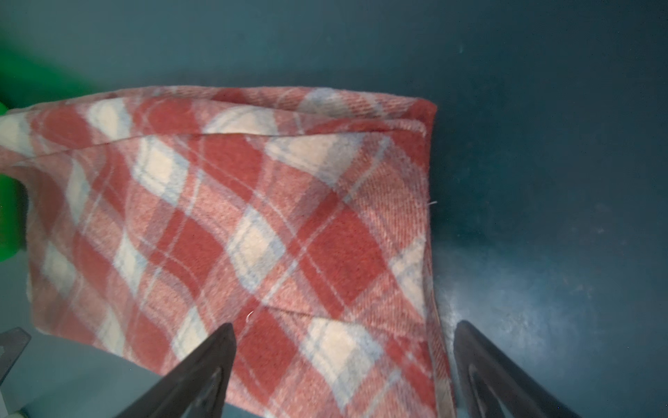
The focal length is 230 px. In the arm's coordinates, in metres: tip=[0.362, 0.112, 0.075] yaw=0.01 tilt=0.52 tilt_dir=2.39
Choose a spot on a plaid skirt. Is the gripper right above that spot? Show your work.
Plaid skirt: at (253, 217)
Going straight down, the gripper lands at: (363, 292)
Offset right in the image: about -0.078 m
Offset up in the image: about 0.034 m
Image right, in the arm's axes = (cos(yaw), sin(yaw)) = (cos(0.01), sin(0.01)) = (1.000, 0.010)
Image up, in the arm's axes = (-sin(yaw), cos(yaw)) = (-0.010, 1.000)
Move = offset right * image right + offset up * image up = -0.078 * (1.000, 0.010) + 0.034 * (-0.010, 1.000) = (-0.078, 0.033) m
Goal = tip + move = (0.362, 0.112) + (-0.078, 0.033) = (0.284, 0.145) m
Distance to move = sqrt((-0.078)^2 + 0.033^2) = 0.085 m
Lined up (within 0.02 m)? 0.085 >= 0.02, so no
